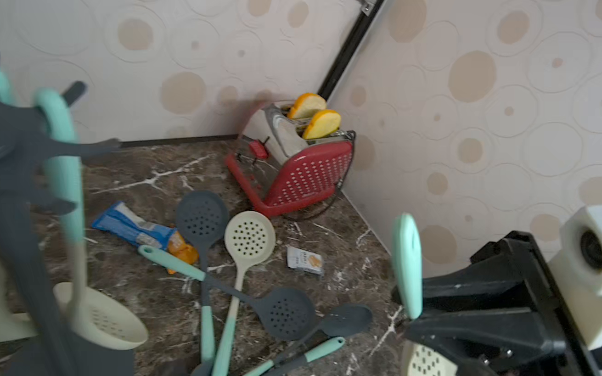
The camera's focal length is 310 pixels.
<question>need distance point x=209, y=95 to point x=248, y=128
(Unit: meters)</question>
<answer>approximately 0.16 m</answer>
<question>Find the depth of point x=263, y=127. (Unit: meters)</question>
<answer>approximately 0.67 m</answer>
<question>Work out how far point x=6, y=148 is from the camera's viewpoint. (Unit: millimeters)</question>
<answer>approximately 130 mm</answer>
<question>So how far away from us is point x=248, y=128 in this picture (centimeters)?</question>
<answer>approximately 69 cm</answer>
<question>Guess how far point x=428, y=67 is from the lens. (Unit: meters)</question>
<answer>approximately 0.76 m</answer>
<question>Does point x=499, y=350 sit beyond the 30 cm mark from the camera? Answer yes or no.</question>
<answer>no</answer>
